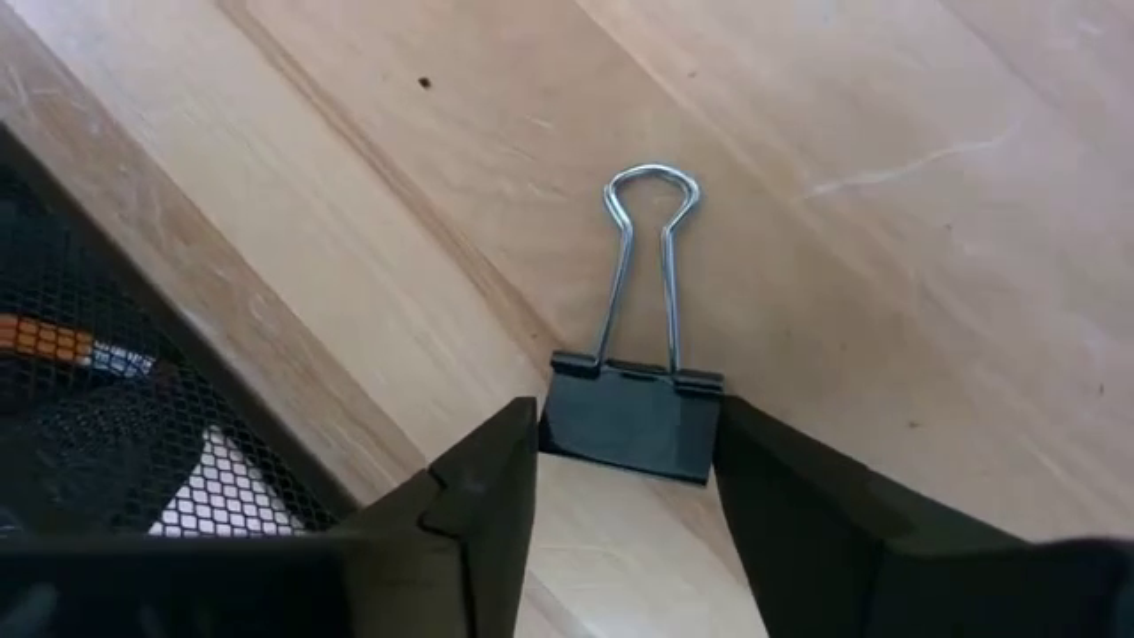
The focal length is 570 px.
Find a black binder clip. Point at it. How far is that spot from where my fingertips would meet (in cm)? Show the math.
Where the fingertips would meet: pixel (625, 419), depth ≈ 10.9 cm
Black binder clip: pixel (631, 420), depth ≈ 10.4 cm
Forward = object depth - fingertip depth = 10.4 - 10.9 = -0.5 cm
Right of the fingertips ≈ 0.1 cm
Down from the fingertips ≈ -0.1 cm
Straight-line distance = √(forward² + right² + down²) = √((-0.5)² + 0.1² + (-0.1)²) = 0.5 cm
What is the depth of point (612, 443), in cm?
10.4
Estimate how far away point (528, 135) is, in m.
0.106
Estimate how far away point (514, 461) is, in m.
0.079
